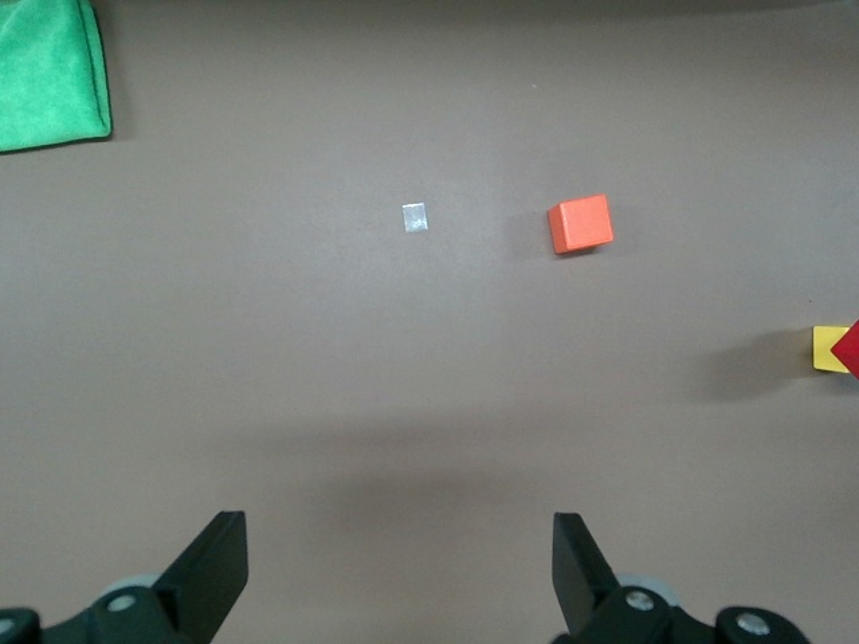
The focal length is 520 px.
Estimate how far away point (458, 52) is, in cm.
56.8
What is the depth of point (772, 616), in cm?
9.6
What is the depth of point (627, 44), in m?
0.575
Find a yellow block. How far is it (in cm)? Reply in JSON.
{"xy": [824, 336], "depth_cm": 58.4}
